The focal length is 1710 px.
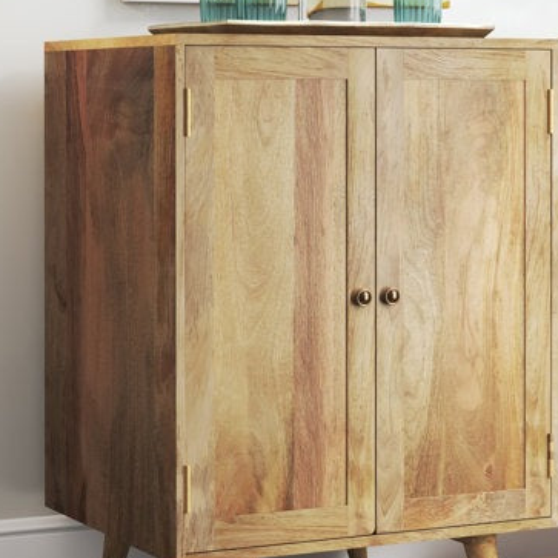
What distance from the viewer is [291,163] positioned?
9.18ft

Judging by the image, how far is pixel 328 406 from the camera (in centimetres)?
286

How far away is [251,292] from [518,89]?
2.03 ft

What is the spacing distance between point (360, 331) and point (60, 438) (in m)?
0.62

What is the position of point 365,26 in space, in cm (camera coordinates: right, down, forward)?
(14, -42, 285)

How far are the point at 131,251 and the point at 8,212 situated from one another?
1.33 feet

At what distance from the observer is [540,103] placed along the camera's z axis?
3005mm

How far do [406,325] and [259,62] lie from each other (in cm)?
53

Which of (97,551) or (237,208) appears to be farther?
(97,551)

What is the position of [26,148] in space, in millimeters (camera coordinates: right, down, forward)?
(-465, -241, 3151)

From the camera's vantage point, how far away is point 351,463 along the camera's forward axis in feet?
9.48

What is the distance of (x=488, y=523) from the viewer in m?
3.01

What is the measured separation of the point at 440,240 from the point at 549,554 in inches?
41.3

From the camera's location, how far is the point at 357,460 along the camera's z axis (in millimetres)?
2894

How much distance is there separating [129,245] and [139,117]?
0.21 metres

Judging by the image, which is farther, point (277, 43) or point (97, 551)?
point (97, 551)

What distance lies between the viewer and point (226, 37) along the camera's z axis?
8.88 ft

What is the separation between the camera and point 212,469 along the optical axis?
2.77 meters

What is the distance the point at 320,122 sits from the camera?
9.22 ft

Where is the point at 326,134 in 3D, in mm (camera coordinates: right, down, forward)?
(79, -239, 2819)
